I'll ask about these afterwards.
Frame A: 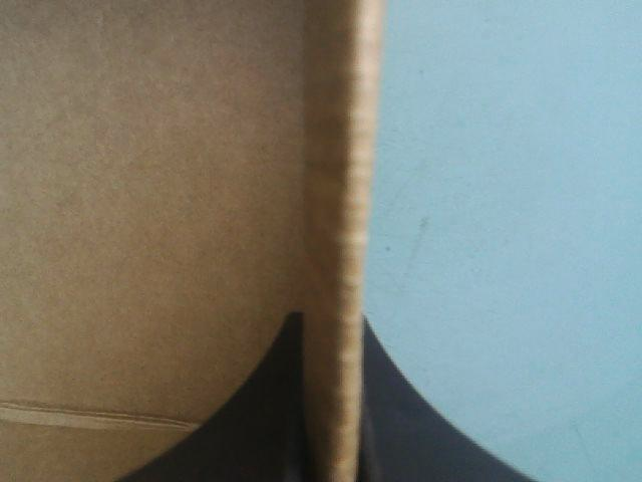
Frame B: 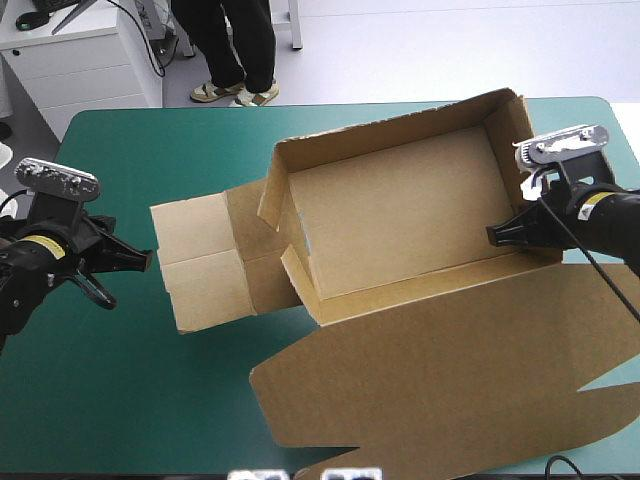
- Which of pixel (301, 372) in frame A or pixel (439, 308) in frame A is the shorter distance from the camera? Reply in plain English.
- Should be pixel (301, 372) in frame A.
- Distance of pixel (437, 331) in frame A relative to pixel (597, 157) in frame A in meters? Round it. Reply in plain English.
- About 0.22 meters apart.
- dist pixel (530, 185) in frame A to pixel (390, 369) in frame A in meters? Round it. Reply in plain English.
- approx 0.38 meters
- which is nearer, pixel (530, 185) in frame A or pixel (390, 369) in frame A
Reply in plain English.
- It's pixel (390, 369) in frame A.
